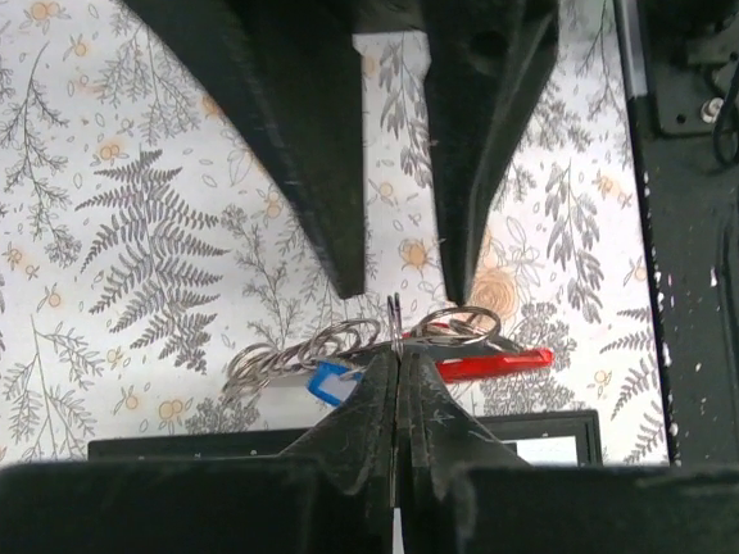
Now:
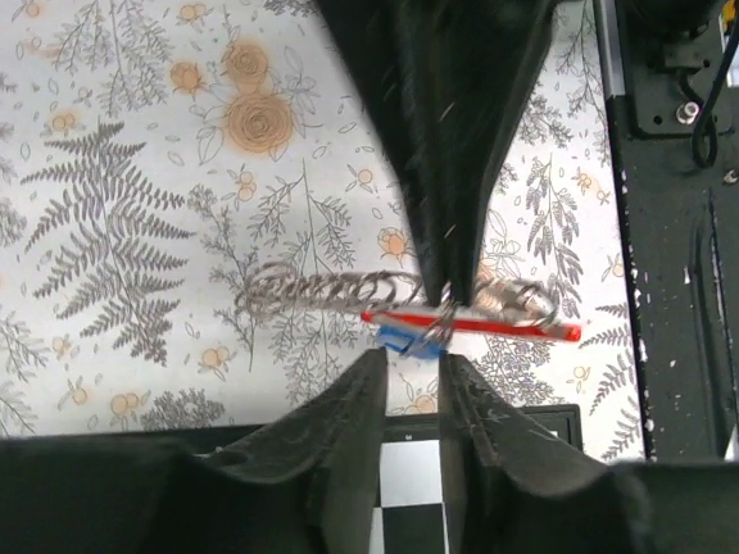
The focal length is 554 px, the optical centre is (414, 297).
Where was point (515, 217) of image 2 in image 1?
[534, 224]
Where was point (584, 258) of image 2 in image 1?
[605, 262]
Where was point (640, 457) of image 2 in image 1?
[664, 461]
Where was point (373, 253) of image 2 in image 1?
[395, 264]
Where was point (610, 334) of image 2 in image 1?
[632, 338]
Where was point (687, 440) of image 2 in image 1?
[713, 445]
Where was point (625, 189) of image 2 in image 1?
[647, 191]
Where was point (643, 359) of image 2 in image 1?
[667, 363]
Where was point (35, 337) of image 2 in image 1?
[92, 350]
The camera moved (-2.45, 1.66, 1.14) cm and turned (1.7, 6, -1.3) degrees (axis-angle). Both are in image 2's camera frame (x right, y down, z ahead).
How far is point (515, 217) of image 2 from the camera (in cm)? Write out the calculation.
Same point in image 1: (534, 224)
Lens distortion: small
Corrected for the turn = (534, 224) rotated by (-1.7, -6, 1.3) degrees = (475, 244)
Disparity in x = 475 - 515 = -40 px
Pixels from centre = 475 - 414 = 61 px
Depth = (focal length * move right - pixels from centre * move ahead) / disparity = (554 * (-2.45) - 61 * 1.14) / (-40) = (-1357.3 - 69.54) / (-40) = -1426.84 / (-40) = 35.7 cm
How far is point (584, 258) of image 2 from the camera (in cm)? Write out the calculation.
Same point in image 1: (605, 262)
Lens distortion: small
Corrected for the turn = (605, 262) rotated by (-1.7, -6, 1.3) degrees = (542, 283)
Disparity in x = 542 - 584 = -42 px
Pixels from centre = 542 - 414 = 128 px
Depth = (focal length * move right - pixels from centre * move ahead) / disparity = (554 * (-2.45) - 128 * 1.14) / (-42) = (-1357.3 - 145.92) / (-42) = -1503.22 / (-42) = 35.8 cm
